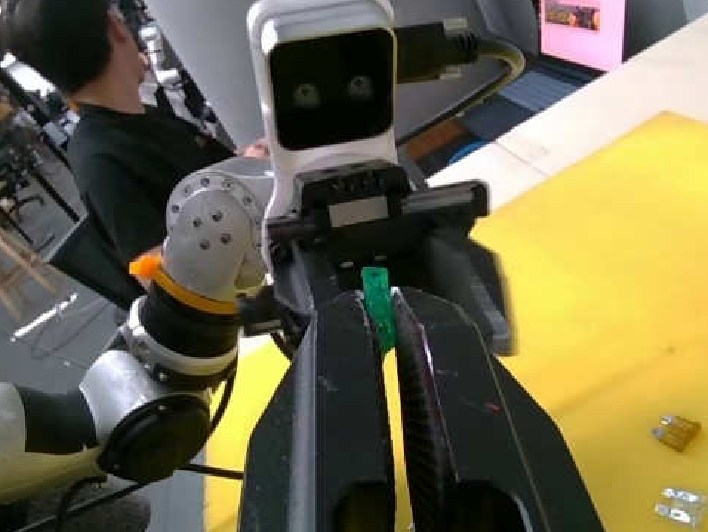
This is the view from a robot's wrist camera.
1. Tell me the distance from the camera to the surface at (227, 166).
approximately 31.1 centimetres
2. Does the surface at (381, 58) sit beyond the 8 centimetres mark from the camera?
yes
3. Is the surface at (291, 100) located more distant from the camera compared to the surface at (353, 411)?
yes
4. Estimate how far the surface at (141, 423) lies from the surface at (353, 411) in the physical scene.
approximately 29.8 centimetres
5. Checking: how far is the surface at (381, 58) from the surface at (227, 166)?
approximately 14.6 centimetres
6. Can you estimate how far the surface at (2, 394) is from the surface at (376, 231)?
approximately 26.0 centimetres
7. Need depth of the surface at (376, 231) from the camera.
approximately 19.4 centimetres
8. What depth would a depth sensor at the camera report for the surface at (2, 394)?
approximately 32.1 centimetres
